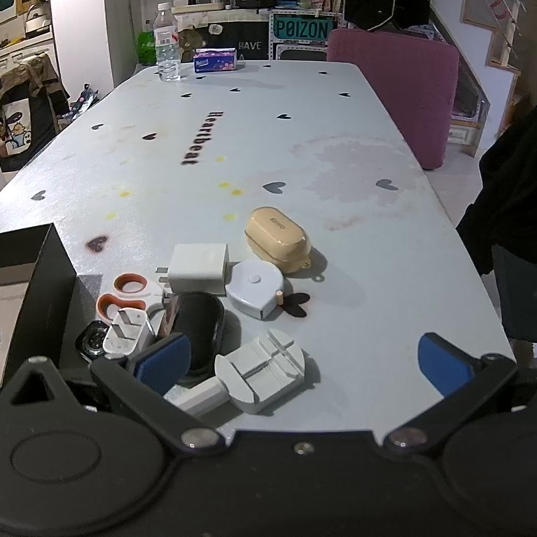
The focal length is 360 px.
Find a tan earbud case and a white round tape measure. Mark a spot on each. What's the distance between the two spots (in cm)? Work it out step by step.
Tan earbud case: at (278, 239), depth ≈ 32.2 cm
White round tape measure: at (254, 289), depth ≈ 30.3 cm
Gap across the image ≈ 4.8 cm
Depth gap = 32.2 - 30.3 = 1.9 cm
Straight-line distance = √(gap across the image² + depth gap²) = √(4.8² + 1.9²) = 5.2 cm
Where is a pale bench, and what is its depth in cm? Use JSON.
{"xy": [300, 146], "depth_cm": 54.7}
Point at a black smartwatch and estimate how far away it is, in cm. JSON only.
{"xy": [90, 340], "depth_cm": 25.1}
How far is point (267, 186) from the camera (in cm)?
45.7
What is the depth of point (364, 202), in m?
0.44
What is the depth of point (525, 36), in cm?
196.9
